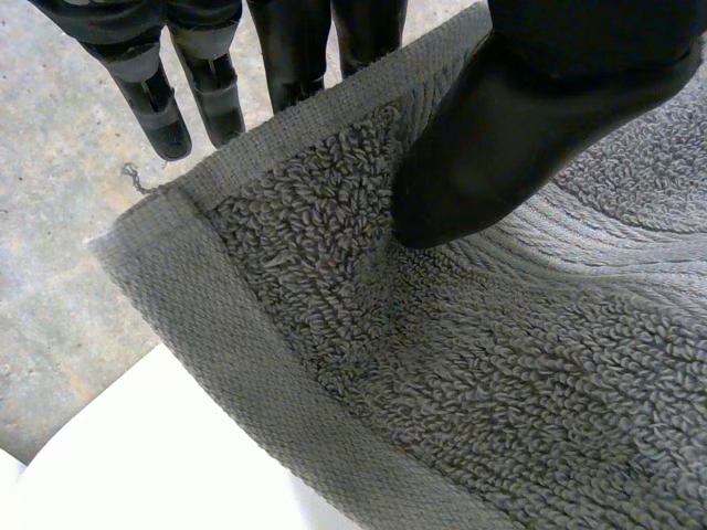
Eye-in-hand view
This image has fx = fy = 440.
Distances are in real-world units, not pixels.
dist the point at (82,240) to the point at (3,203) = 3 in
depth reading for the point at (88,372) = 19 in
the point at (17,54) distance from lens = 17 in
closer to camera (the point at (82,240) vs the point at (53,464)) = The point at (53,464)
